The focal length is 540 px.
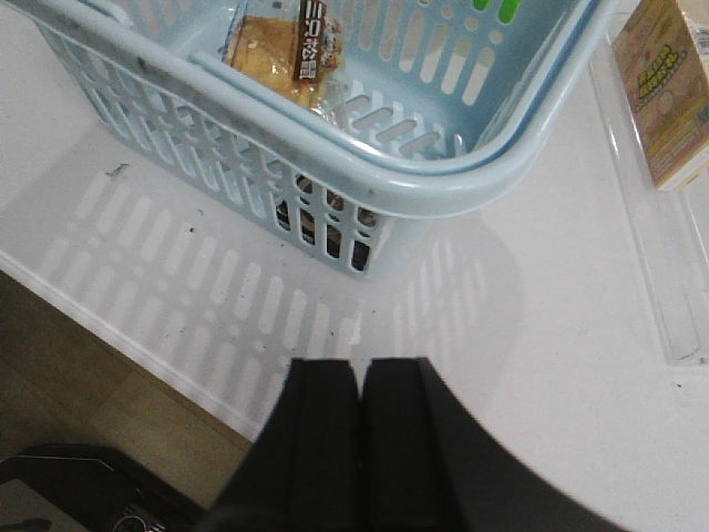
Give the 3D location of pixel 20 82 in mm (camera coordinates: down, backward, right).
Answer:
(-134, -434, -261)

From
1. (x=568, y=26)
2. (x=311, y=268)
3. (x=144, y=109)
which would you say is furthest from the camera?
(x=311, y=268)

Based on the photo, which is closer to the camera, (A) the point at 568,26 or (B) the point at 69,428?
(A) the point at 568,26

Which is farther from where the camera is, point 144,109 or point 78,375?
point 78,375

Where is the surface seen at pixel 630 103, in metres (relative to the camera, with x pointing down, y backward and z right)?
(-0.127, -0.470, 0.239)

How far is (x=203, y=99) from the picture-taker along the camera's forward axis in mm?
220

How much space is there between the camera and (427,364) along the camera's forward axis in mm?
109

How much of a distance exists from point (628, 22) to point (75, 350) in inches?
43.31

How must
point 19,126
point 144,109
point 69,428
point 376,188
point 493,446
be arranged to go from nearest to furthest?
point 493,446
point 376,188
point 144,109
point 19,126
point 69,428

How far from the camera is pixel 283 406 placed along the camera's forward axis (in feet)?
0.313

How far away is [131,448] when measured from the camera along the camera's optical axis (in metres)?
1.053

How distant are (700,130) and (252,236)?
328mm

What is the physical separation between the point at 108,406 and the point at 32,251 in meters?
0.807

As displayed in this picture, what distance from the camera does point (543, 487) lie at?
0.073 meters

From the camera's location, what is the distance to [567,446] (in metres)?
0.357

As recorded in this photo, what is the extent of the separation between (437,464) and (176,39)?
45.2 centimetres

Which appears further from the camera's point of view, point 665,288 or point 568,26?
point 665,288

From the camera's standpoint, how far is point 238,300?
1.240 feet

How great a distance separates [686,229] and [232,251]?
35.3cm

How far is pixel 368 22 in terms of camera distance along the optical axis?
424 mm

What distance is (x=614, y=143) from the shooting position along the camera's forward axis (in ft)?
1.518

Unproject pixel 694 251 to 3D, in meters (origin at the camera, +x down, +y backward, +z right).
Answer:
(-0.002, -0.426, 0.266)

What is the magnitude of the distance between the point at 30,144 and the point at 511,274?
0.371 metres
